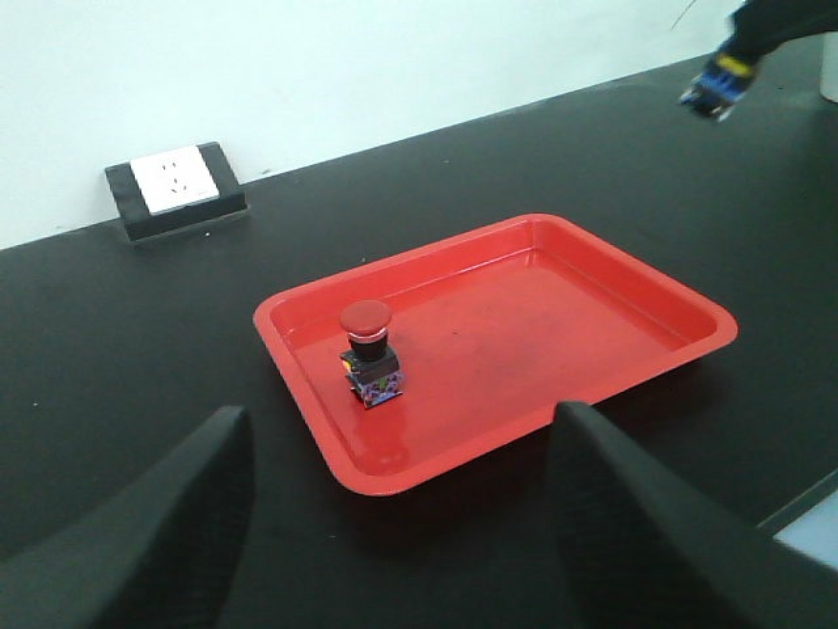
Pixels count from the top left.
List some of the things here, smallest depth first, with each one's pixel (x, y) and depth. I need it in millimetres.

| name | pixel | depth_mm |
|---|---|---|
| small bottle with red cap | [375, 375] | 484 |
| red tray | [496, 325] | 570 |

